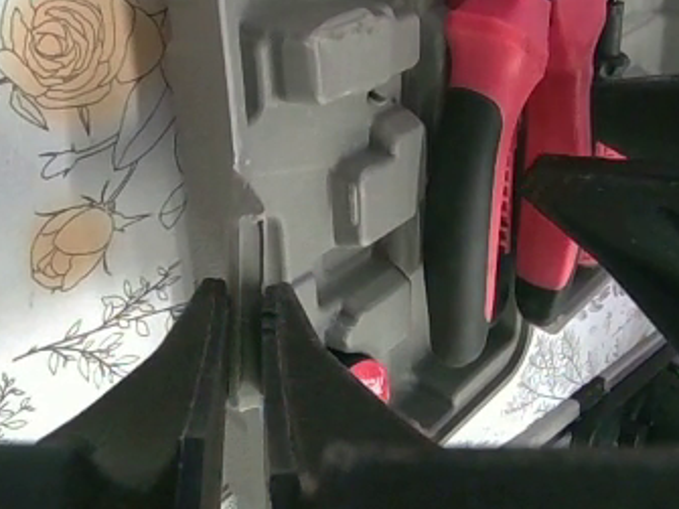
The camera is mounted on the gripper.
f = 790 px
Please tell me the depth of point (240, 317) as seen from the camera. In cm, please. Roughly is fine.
13

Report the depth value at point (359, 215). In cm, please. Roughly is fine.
19

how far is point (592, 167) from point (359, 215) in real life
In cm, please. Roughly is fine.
6

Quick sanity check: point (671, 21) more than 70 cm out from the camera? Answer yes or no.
No.

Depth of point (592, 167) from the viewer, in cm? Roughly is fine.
19

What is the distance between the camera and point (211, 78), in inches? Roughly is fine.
6

